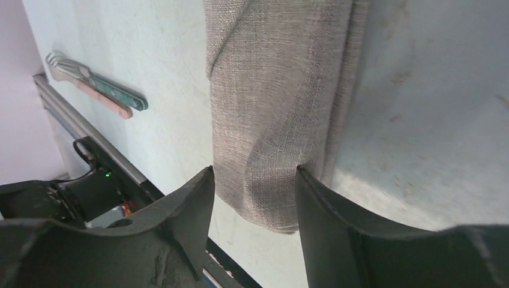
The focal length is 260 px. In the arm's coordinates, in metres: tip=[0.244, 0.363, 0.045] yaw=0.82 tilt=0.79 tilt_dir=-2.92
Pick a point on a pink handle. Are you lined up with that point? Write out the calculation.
Pink handle: at (115, 105)
Where the gripper would land if lowered straight down: (253, 173)
Offset right in the image: about -0.225 m
Offset up in the image: about -0.014 m, ignoring height (the point only appears above the landing spot because of the viewpoint)
Image right, in the arm's axes = (cos(yaw), sin(yaw)) = (cos(0.82), sin(0.82)) = (0.682, 0.731)
Image up, in the arm's axes = (-sin(yaw), cos(yaw)) = (-0.731, 0.682)
Move = offset right * image right + offset up * image up = -0.225 * (0.682, 0.731) + (-0.014) * (-0.731, 0.682) = (-0.143, -0.174) m
New position = tip + move = (0.244, 0.363) + (-0.143, -0.174) = (0.101, 0.189) m
Distance to move = sqrt((-0.143)^2 + (-0.174)^2) = 0.225 m
Lined up (within 0.02 m)? 0.225 >= 0.02, so no
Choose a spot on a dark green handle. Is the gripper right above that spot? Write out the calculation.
Dark green handle: at (133, 100)
Where the gripper would land if lowered straight down: (253, 173)
Offset right in the image: about -0.176 m
Offset up in the image: about 0.001 m
Image right, in the arm's axes = (cos(yaw), sin(yaw)) = (cos(0.82), sin(0.82)) = (0.682, 0.731)
Image up, in the arm's axes = (-sin(yaw), cos(yaw)) = (-0.731, 0.682)
Move = offset right * image right + offset up * image up = -0.176 * (0.682, 0.731) + 0.001 * (-0.731, 0.682) = (-0.121, -0.128) m
New position = tip + move = (0.244, 0.363) + (-0.121, -0.128) = (0.123, 0.235) m
Distance to move = sqrt((-0.121)^2 + (-0.128)^2) = 0.176 m
Lined up (within 0.02 m)? 0.176 >= 0.02, so no
